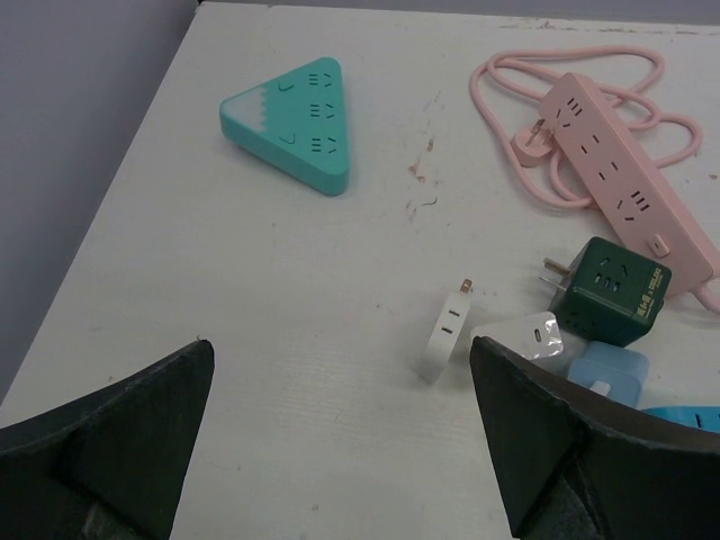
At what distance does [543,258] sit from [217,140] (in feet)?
1.107

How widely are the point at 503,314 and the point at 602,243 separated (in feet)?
0.292

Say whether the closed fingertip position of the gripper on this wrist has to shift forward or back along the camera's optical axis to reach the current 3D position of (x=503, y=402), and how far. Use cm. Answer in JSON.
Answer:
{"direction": "back", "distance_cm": 3.2}

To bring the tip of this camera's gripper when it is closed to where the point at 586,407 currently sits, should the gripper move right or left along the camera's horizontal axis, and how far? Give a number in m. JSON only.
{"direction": "right", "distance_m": 0.052}

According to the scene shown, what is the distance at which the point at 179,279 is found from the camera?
383mm

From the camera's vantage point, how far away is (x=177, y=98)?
1.577ft

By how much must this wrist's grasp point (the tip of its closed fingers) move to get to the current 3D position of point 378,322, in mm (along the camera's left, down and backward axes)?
(-17, 15, -205)

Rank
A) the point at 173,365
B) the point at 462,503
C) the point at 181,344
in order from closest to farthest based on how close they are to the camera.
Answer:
the point at 173,365, the point at 462,503, the point at 181,344

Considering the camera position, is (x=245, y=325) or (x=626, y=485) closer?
(x=626, y=485)

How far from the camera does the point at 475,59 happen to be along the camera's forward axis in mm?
474

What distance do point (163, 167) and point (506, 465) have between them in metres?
0.434

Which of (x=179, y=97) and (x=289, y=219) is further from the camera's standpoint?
(x=179, y=97)

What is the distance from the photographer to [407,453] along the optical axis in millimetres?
310

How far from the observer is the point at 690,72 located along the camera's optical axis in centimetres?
44.5

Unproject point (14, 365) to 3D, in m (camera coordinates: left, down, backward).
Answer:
(0.312, 0.081, -0.382)

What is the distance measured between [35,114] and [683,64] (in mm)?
632

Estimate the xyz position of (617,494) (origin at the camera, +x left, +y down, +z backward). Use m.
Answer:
(-0.038, 0.034, -0.066)

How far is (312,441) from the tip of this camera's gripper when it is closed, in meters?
0.198

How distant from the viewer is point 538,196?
0.388 m

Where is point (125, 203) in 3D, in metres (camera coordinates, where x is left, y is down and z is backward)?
(0.235, -0.069, -0.423)

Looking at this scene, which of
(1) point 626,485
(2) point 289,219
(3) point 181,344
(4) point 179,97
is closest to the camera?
(1) point 626,485

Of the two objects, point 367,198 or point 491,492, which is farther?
point 367,198

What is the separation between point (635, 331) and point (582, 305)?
0.036 meters

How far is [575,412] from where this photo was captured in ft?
0.276

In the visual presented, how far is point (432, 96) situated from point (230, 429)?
14.51 inches

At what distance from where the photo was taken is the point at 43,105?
0.393 m

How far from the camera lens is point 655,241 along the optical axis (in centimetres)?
32.6
